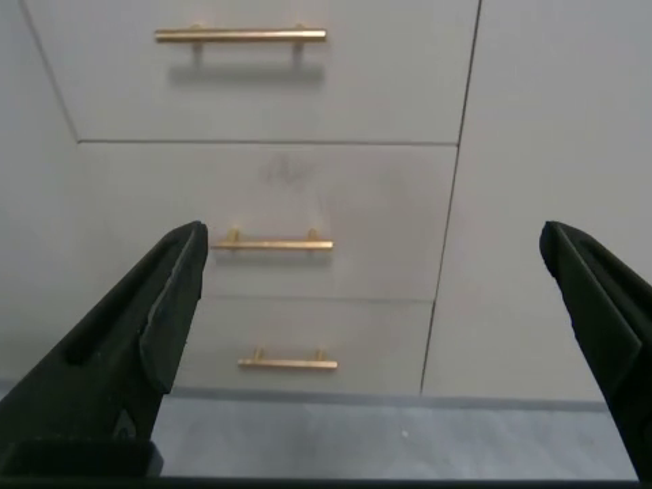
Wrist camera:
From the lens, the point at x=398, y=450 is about 736 mm away.
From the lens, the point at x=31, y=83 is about 433 mm away.
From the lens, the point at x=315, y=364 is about 650 mm away.
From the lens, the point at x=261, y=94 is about 418 mm away.
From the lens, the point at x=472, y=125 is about 420 mm away.
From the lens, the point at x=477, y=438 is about 737 mm away.
